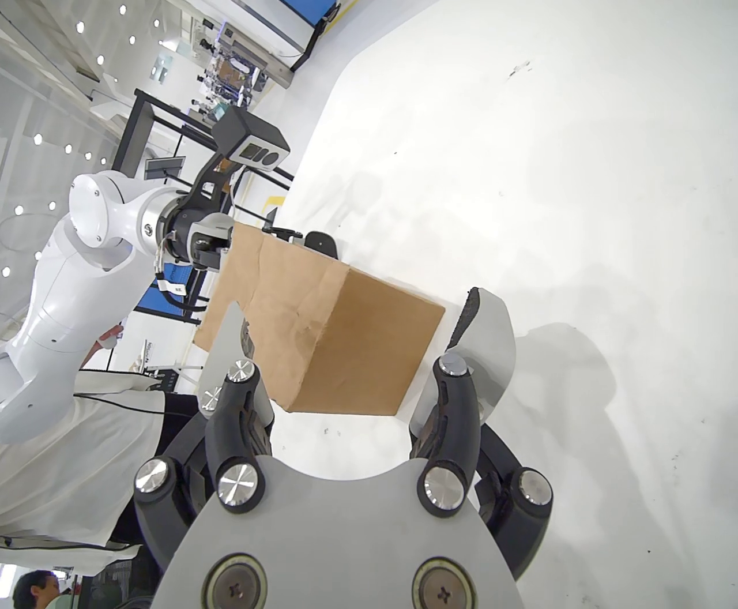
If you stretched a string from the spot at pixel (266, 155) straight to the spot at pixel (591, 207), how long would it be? As the crow flies, the spot at pixel (266, 155) to the spot at pixel (591, 207) is 25.0cm.
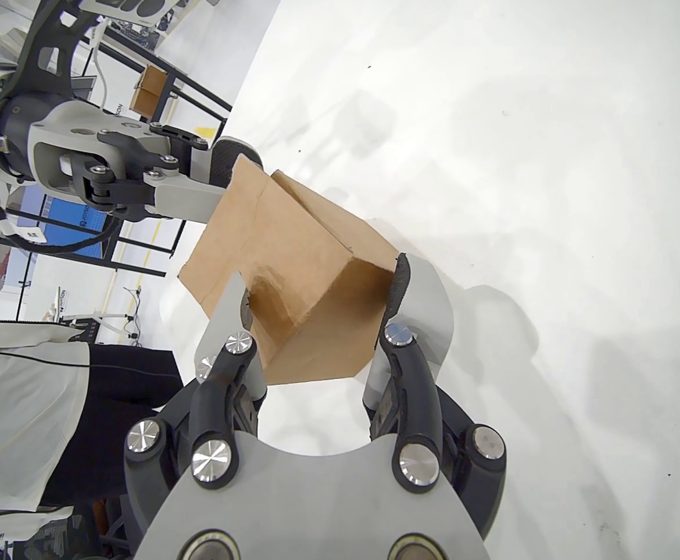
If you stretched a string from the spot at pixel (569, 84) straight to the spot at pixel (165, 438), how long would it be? As the crow flies, the spot at pixel (569, 84) to the spot at pixel (165, 438) is 21.9cm.
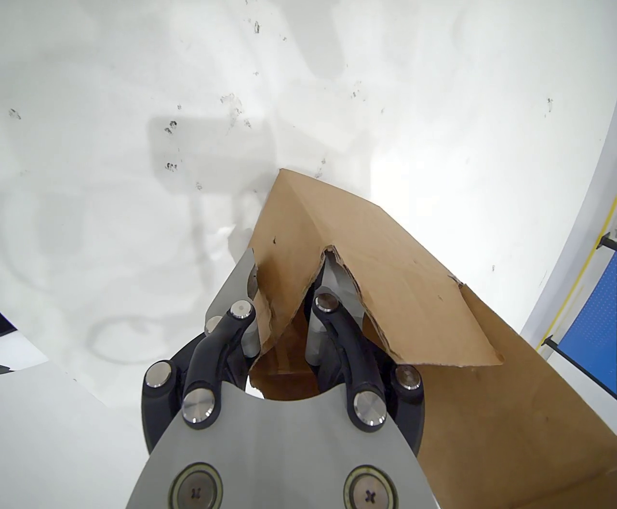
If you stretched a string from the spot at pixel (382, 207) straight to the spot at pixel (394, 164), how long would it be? As the crow flies, the spot at pixel (382, 207) to the spot at pixel (394, 164) is 3.4cm.
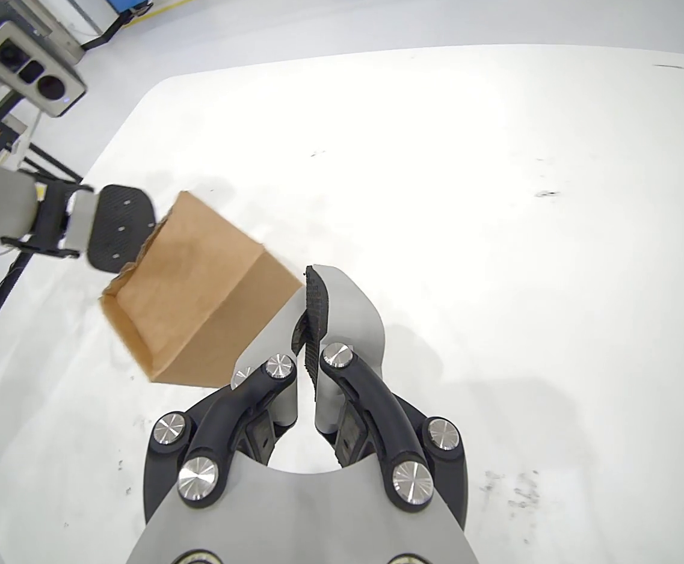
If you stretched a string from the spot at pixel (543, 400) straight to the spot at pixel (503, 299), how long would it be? As the crow flies, the spot at pixel (543, 400) to the spot at pixel (503, 299) is 5.5cm.
